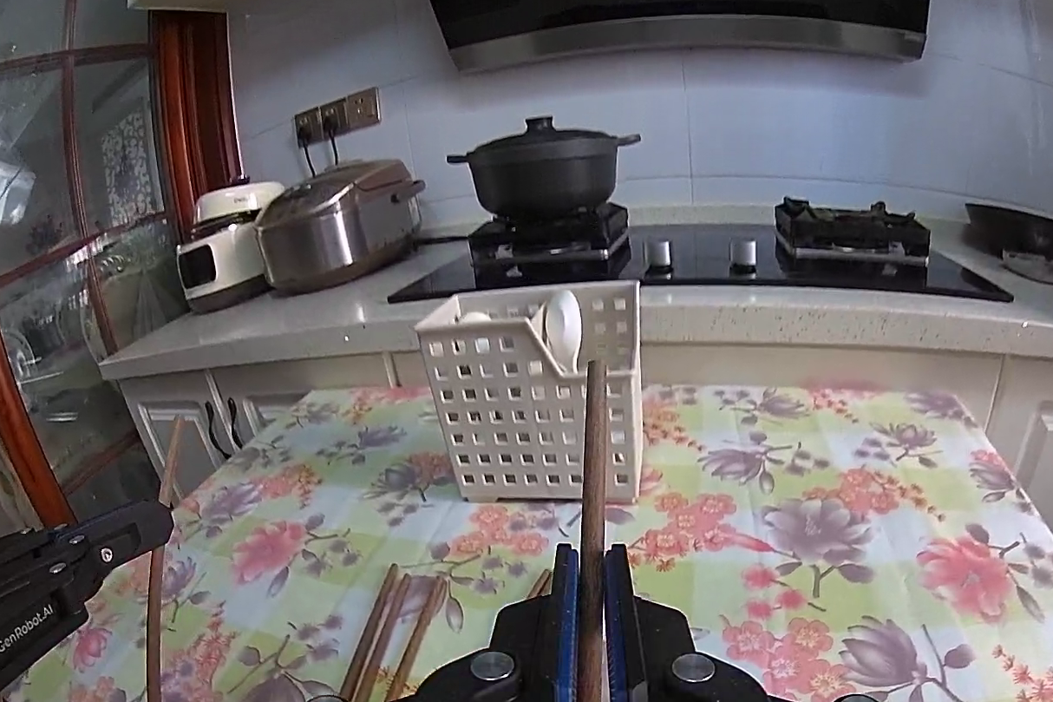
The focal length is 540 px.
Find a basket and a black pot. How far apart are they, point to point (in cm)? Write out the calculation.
Basket: at (508, 409), depth ≈ 36.6 cm
Black pot: at (538, 173), depth ≈ 67.5 cm
Offset in the image plane ≈ 33.9 cm
Depth offset = 67.5 - 36.6 = 30.9 cm
Straight-line distance = √(offset in the image plane² + depth offset²) = √(33.9² + 30.9²) = 45.9 cm
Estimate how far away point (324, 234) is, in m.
0.784
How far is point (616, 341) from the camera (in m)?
0.410
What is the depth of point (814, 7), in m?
0.642
